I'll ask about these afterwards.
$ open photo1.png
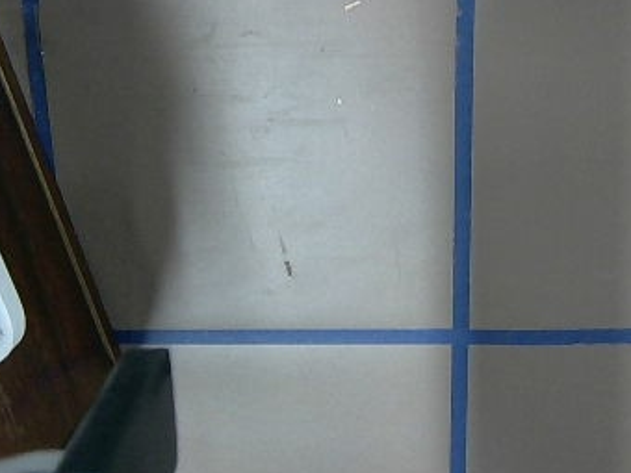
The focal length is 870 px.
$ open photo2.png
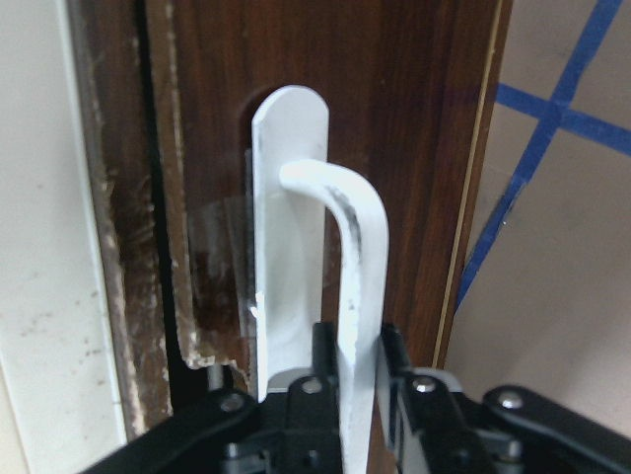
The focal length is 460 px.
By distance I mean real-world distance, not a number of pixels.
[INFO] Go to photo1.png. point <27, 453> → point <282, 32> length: 24.1 cm
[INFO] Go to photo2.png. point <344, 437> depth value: 14.4 cm
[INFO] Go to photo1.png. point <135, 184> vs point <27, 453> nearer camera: point <27, 453>
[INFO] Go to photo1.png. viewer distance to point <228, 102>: 48.1 cm
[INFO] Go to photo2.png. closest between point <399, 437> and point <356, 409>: point <399, 437>
